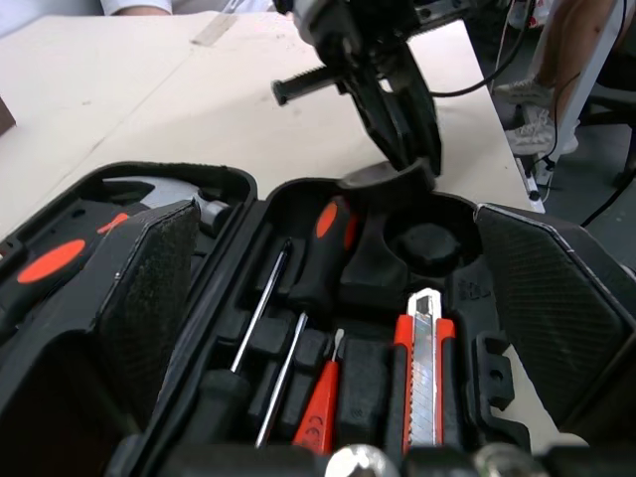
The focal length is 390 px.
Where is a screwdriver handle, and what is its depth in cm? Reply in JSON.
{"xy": [332, 238], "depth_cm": 22.9}
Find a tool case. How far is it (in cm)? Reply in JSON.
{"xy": [109, 355], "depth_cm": 5.8}
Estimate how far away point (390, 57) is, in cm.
23.7
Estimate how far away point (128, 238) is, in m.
0.069
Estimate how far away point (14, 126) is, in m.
0.426
